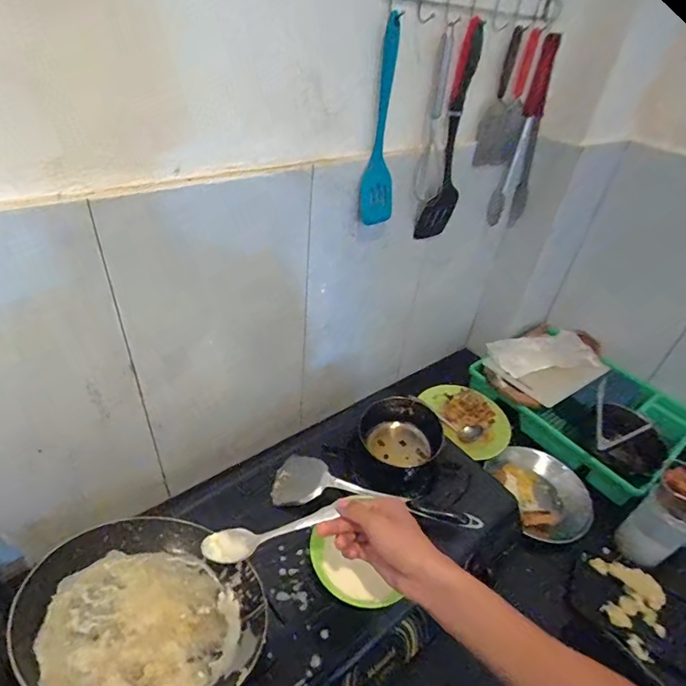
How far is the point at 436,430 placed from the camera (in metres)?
0.795

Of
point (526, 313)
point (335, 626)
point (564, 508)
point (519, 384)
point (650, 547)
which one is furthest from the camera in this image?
point (526, 313)

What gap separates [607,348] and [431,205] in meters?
0.700

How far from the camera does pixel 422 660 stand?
61.7 centimetres

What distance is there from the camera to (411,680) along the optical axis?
0.603 metres

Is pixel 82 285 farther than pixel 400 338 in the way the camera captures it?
No

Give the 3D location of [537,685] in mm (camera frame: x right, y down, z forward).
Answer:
(176, 309, 397)

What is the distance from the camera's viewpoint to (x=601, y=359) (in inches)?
46.50

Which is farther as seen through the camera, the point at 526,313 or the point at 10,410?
the point at 526,313

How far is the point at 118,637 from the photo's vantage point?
0.466 m

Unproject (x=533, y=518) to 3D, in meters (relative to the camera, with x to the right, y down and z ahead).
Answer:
(0.374, 0.345, 0.864)

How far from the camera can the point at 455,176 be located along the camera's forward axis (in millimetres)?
899

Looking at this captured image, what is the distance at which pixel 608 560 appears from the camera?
817 millimetres

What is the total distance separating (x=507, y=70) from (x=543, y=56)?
9.7cm

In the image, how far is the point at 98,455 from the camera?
67.2 centimetres

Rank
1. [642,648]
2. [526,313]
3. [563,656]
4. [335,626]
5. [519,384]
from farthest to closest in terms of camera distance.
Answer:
[526,313]
[519,384]
[642,648]
[335,626]
[563,656]

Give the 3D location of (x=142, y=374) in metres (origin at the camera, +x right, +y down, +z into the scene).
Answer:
(-0.296, 0.047, 0.649)

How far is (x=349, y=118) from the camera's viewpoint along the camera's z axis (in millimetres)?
653

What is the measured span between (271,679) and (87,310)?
51.5cm

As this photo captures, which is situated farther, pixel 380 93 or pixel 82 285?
pixel 380 93

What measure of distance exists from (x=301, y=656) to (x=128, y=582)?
9.51 inches

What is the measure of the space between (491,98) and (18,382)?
33.97 inches

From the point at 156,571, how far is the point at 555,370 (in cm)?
95.9
